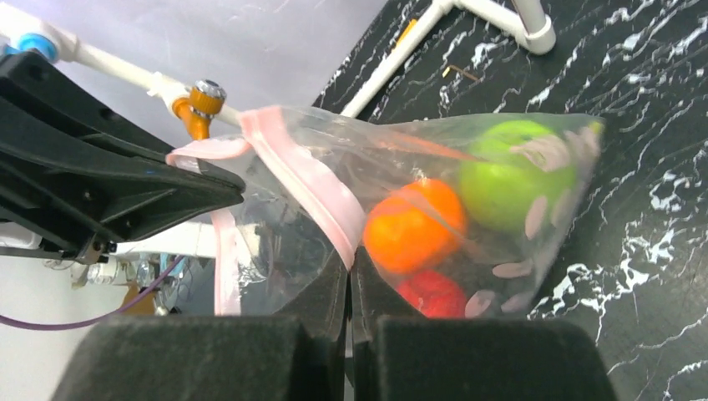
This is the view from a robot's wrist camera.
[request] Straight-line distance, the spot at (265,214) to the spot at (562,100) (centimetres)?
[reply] 42.9 centimeters.
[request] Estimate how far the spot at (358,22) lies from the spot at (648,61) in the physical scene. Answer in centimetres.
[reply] 51.5 centimeters.
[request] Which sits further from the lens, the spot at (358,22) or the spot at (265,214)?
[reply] The spot at (358,22).
